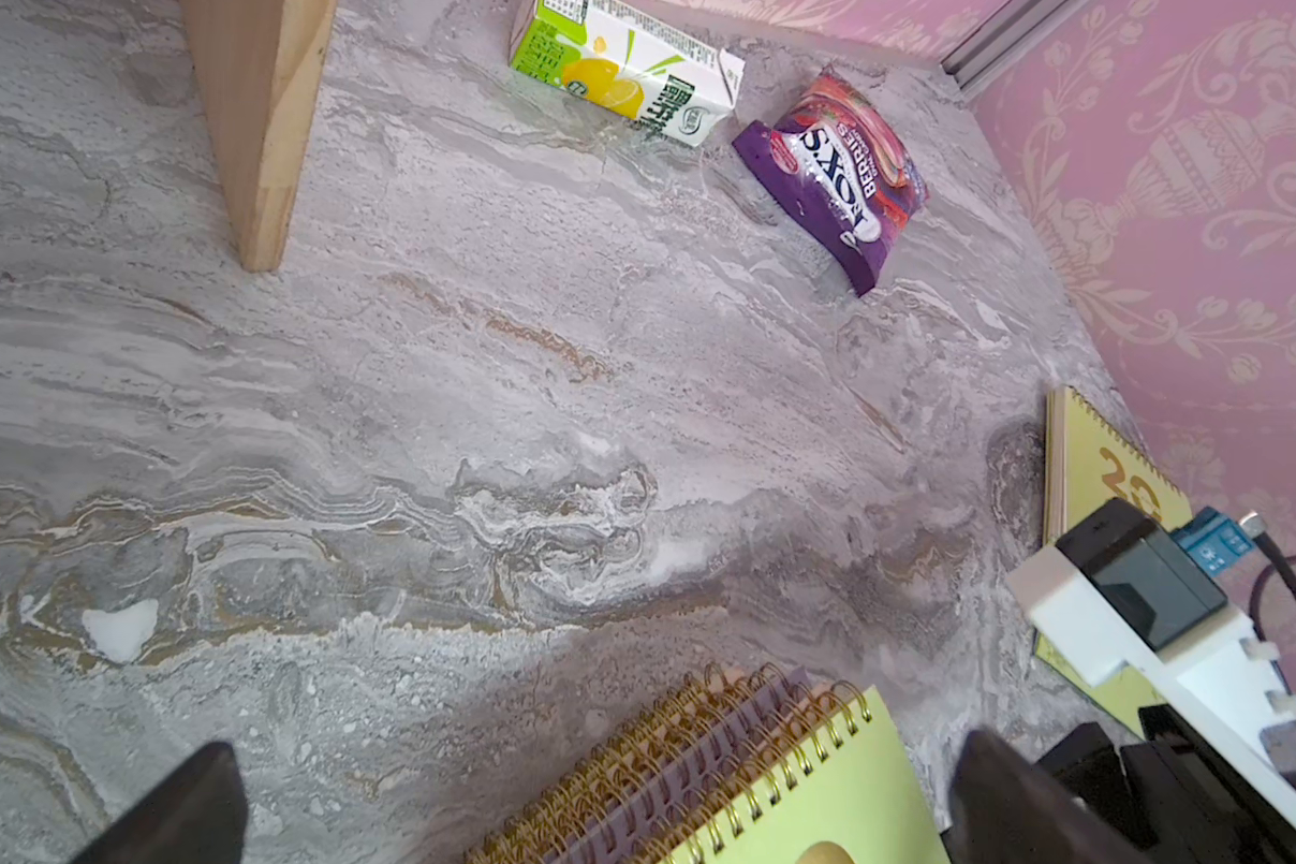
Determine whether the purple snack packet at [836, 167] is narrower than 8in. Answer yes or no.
yes

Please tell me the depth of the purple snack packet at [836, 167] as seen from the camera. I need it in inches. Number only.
19.1

